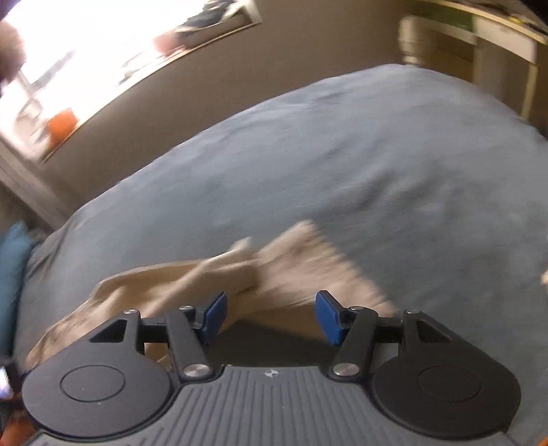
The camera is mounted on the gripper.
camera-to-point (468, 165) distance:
316 millimetres
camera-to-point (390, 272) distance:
272 millimetres
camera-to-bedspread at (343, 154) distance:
411 millimetres
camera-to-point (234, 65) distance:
1009 millimetres
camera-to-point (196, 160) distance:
558 millimetres
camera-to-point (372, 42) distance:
998 millimetres
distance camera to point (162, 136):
1104 millimetres
